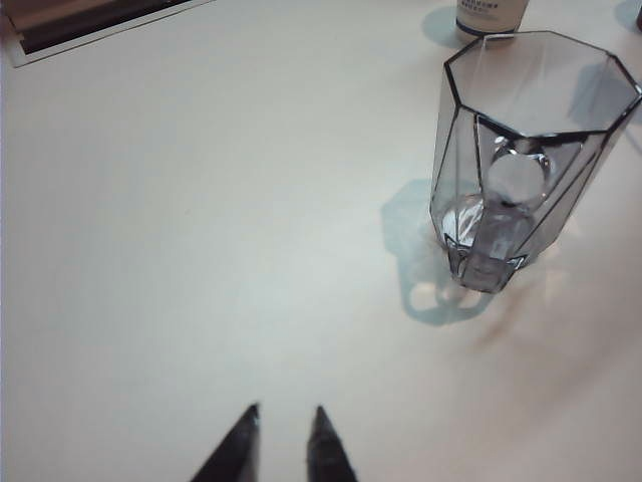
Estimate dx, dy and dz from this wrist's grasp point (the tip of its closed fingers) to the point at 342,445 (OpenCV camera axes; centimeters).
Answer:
(1.5, 5.4, 11.2)

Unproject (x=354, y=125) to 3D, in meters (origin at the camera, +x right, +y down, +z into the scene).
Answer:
(0.019, -0.088, 0.343)

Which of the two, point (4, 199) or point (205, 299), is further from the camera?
point (4, 199)

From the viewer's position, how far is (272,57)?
1.321 ft

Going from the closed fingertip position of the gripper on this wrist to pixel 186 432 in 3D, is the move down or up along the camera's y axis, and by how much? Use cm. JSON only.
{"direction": "down", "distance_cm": 5.1}

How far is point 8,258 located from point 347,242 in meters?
0.209

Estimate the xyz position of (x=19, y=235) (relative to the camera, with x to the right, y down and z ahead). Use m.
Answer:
(-0.198, -0.004, 0.292)

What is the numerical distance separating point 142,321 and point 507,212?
0.636 feet

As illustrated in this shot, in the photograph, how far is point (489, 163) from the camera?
0.576 ft

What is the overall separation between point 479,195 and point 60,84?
1.241 ft

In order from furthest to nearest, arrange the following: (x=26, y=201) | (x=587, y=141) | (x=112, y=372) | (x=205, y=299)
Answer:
(x=26, y=201) → (x=205, y=299) → (x=112, y=372) → (x=587, y=141)

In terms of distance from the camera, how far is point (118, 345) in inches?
9.52

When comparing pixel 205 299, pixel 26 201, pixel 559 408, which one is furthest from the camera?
pixel 26 201

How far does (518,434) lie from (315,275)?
128 millimetres

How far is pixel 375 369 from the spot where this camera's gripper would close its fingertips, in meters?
0.138

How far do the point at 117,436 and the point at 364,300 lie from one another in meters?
0.137

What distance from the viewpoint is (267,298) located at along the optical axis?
255mm

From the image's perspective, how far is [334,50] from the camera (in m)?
0.405

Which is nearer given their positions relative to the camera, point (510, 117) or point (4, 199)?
point (510, 117)

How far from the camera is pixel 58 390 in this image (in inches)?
9.01

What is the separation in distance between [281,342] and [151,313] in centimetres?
7.5

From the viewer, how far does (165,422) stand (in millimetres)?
217

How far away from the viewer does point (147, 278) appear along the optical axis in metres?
0.267

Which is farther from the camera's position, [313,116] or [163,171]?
[313,116]

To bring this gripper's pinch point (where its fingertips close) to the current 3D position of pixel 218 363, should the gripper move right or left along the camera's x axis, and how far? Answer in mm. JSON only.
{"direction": "left", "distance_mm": 48}

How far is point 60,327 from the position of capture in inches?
9.84

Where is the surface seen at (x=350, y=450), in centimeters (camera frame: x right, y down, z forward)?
(0.9, 9.3, 20.5)
